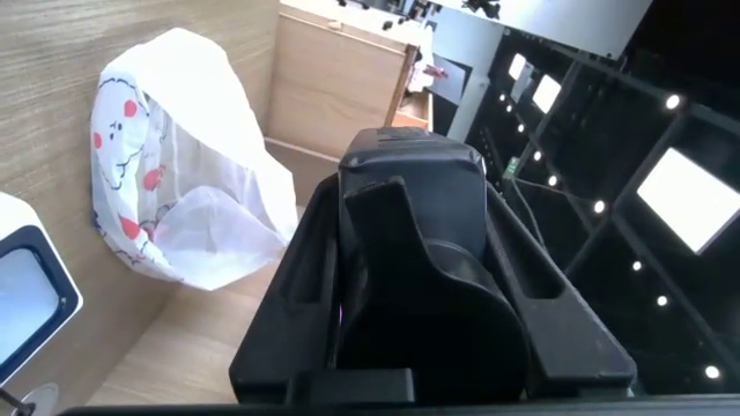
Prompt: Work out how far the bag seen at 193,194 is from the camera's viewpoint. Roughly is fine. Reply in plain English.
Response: About 54 centimetres.

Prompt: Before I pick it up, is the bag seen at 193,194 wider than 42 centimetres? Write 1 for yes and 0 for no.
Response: 0

